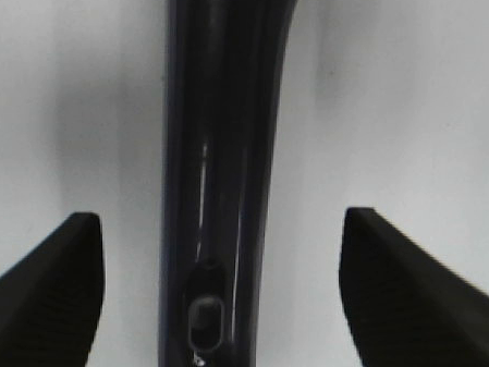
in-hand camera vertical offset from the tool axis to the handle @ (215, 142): Up by 0.5 cm
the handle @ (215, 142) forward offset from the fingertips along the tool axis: 4.8 cm
